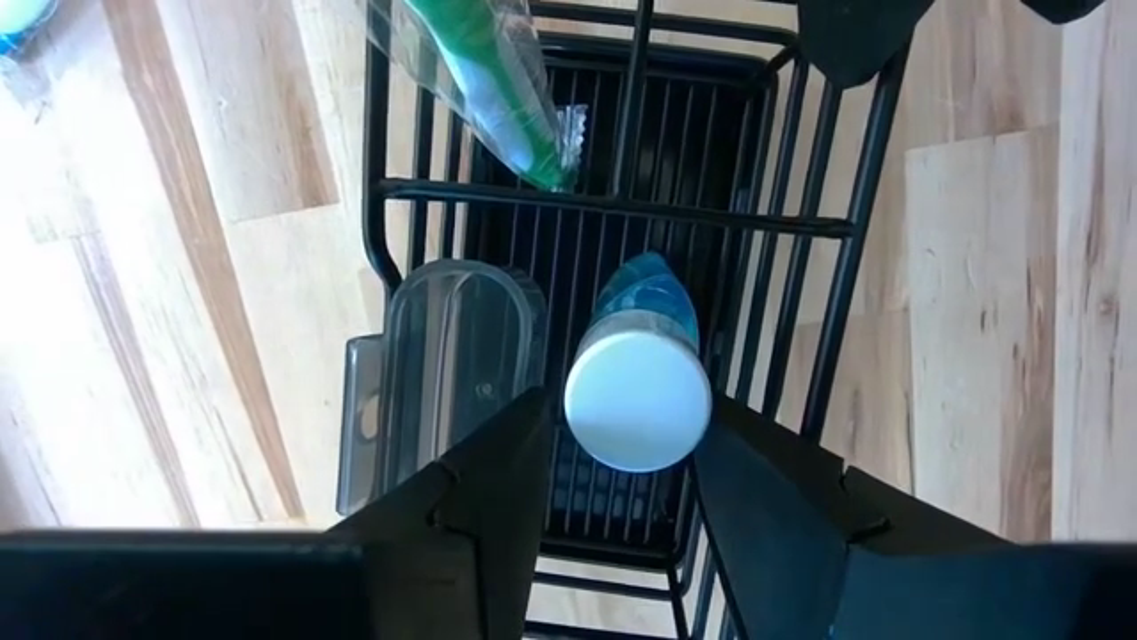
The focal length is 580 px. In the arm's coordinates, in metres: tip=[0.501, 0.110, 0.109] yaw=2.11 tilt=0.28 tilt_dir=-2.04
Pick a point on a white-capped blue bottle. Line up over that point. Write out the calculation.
White-capped blue bottle: at (635, 384)
Going straight down, the gripper lands at: (625, 425)
Error right in the picture ≈ 0.003 m
Error up in the picture ≈ 0.012 m
Picture right, in the arm's axes = (cos(yaw), sin(yaw)) = (cos(2.11), sin(2.11)) = (-0.513, 0.858)
Picture up, in the arm's axes = (-sin(yaw), cos(yaw)) = (-0.858, -0.513)
Move = error right · picture right + error up · picture up = 0.003 · (-0.513, 0.858) + 0.012 · (-0.858, -0.513) = (-0.012, -0.004) m
New position = tip + move = (0.501, 0.110) + (-0.012, -0.004) = (0.489, 0.106) m
Length of the move = √((-0.012)² + (-0.004)²) = 0.013 m
Lined up already (within 0.02 m)? 0.013 < 0.02, so yes
